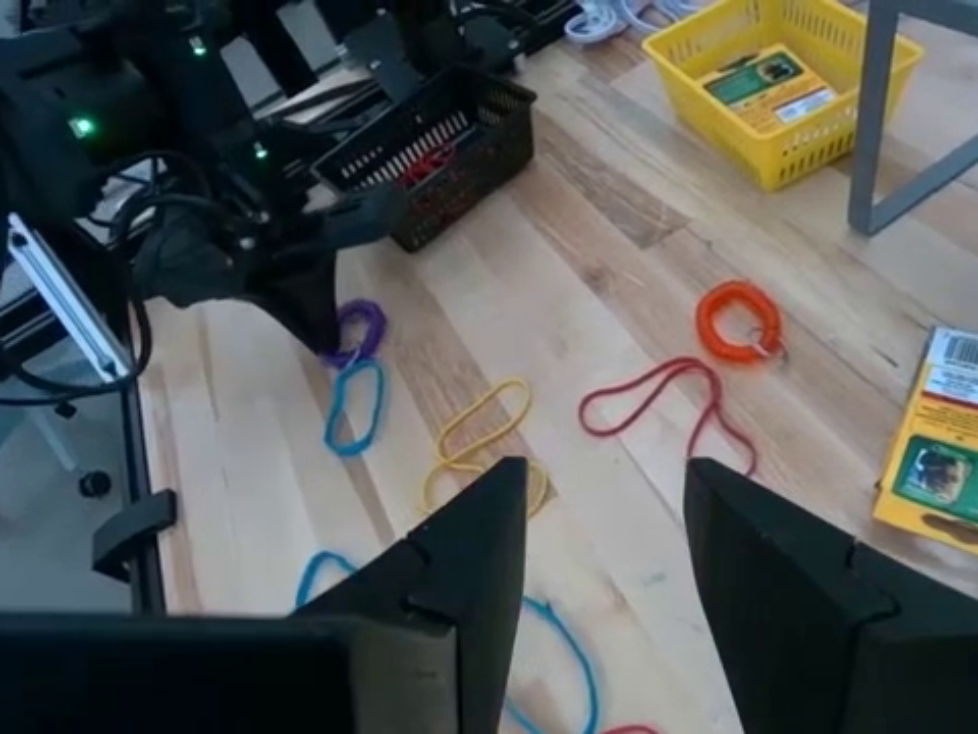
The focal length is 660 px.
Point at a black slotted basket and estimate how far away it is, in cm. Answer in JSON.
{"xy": [410, 153], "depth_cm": 55.9}
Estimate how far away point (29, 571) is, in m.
1.60
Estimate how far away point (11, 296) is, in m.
0.61
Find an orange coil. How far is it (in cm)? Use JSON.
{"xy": [736, 292], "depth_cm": 39.0}
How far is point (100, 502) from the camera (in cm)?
165.7
